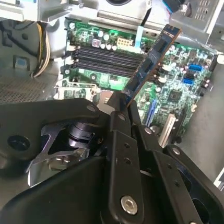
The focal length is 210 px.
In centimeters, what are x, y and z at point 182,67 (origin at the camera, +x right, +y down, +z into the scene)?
(11.8, -7.4, 34.0)

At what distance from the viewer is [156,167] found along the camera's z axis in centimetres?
8.8

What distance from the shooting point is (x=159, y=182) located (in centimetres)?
8.1

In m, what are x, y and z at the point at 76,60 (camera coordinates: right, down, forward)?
(-0.056, -0.081, 0.326)

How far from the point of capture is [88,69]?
1.101 feet

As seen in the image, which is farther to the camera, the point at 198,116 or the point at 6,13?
the point at 198,116

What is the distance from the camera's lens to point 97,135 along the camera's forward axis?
11.1cm

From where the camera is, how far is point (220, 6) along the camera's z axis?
0.631 feet

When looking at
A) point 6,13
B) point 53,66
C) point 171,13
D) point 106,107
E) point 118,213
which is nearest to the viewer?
point 118,213

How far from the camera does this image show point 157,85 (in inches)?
13.96

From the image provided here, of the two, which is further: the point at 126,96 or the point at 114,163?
the point at 126,96

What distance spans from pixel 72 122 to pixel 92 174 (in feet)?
0.102

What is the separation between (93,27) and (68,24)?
0.126 feet

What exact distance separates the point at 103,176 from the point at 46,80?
0.868 ft

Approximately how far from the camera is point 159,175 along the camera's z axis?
0.272ft

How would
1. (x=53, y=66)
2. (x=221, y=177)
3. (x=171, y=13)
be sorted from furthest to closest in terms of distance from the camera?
(x=53, y=66) > (x=171, y=13) > (x=221, y=177)

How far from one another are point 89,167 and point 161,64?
0.290m

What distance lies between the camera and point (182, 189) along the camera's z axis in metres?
0.079

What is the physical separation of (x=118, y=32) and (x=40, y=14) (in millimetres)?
164

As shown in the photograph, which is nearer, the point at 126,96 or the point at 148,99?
the point at 126,96

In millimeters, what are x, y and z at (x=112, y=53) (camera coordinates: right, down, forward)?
(0, -90, 320)

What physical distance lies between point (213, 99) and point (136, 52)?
14.7 centimetres

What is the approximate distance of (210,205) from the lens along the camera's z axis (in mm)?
88
